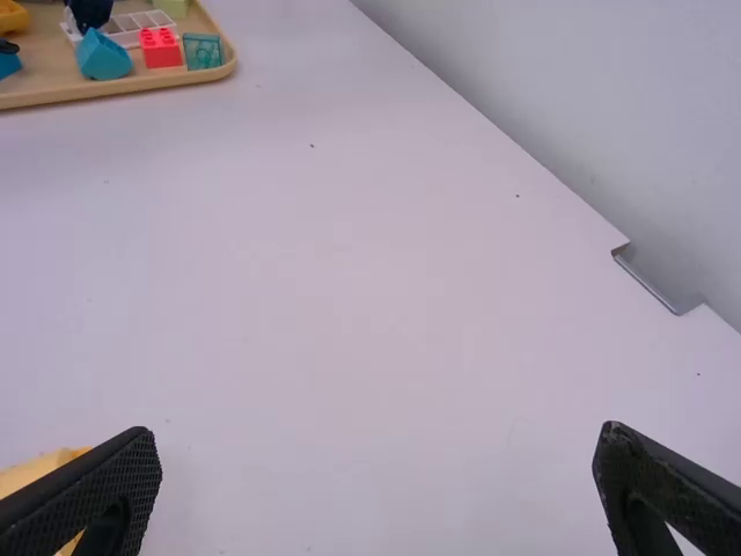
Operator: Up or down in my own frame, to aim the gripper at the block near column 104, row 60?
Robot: To aim directly at the block near column 104, row 60, the end effector must shift, in its own frame, up.
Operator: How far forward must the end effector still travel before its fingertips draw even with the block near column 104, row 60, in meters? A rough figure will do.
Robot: Along where the gripper points, the separation between its tips and the block near column 104, row 60 is 0.36 m.
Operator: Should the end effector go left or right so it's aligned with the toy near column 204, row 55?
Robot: In the photo, the toy near column 204, row 55 is found to the left of the gripper.
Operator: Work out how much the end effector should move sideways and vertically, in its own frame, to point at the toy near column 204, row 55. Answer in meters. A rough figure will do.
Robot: In gripper coordinates, pointing the fingers straight at the toy near column 204, row 55 calls for a shift of 0.16 m to the left and 0.08 m up.
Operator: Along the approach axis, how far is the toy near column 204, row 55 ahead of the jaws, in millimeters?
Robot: Projected onto the approach axis, the distance from the fingertips to the toy near column 204, row 55 comes to 396 mm.
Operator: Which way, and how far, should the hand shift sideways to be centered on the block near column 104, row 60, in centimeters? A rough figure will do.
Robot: The lateral offset of the block near column 104, row 60 from the gripper fingertips is 23 cm to the left.
